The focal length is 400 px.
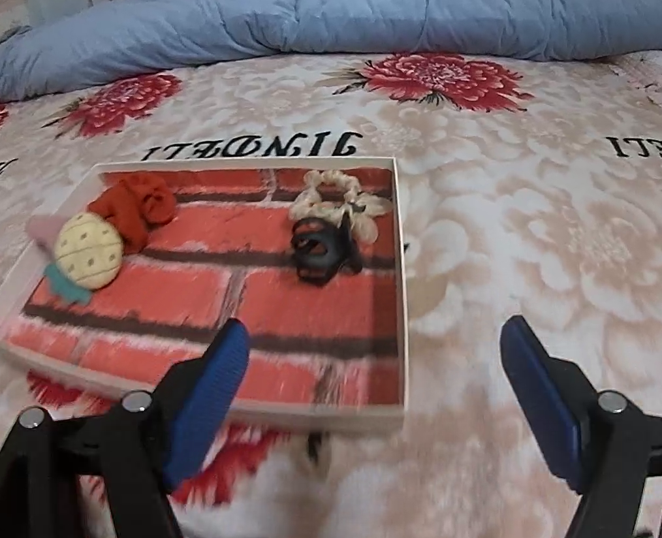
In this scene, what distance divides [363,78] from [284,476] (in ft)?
1.863

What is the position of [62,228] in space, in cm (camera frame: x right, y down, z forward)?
(-24.3, -2.7, 30.2)

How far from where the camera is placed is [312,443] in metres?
0.219

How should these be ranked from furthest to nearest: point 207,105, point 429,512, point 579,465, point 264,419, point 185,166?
point 207,105 → point 185,166 → point 264,419 → point 429,512 → point 579,465

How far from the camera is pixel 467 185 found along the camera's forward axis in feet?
1.147

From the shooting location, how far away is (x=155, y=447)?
72 mm

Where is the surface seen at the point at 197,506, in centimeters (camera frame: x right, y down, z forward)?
(-7.8, 13.7, 19.1)

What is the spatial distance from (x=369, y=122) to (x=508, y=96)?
22.2cm

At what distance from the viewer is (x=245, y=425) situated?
0.226m

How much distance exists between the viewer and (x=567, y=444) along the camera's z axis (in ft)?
0.221

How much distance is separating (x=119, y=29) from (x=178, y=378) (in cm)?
91.3

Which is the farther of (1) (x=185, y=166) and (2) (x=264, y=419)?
(1) (x=185, y=166)

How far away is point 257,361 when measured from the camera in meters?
0.256

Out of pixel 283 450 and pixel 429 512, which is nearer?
pixel 429 512

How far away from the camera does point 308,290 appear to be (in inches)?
11.58

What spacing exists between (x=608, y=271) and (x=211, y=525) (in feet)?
1.078

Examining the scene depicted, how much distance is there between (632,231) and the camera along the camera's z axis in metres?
0.292

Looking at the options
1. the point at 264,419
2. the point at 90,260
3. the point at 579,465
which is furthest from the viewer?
the point at 90,260

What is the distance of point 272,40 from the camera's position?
2.187ft

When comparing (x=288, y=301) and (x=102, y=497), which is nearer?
(x=102, y=497)

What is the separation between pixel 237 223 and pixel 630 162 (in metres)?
0.442

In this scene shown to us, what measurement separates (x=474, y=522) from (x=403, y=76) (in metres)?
0.595

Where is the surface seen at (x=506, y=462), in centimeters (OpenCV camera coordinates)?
(9.2, 11.1, 18.9)
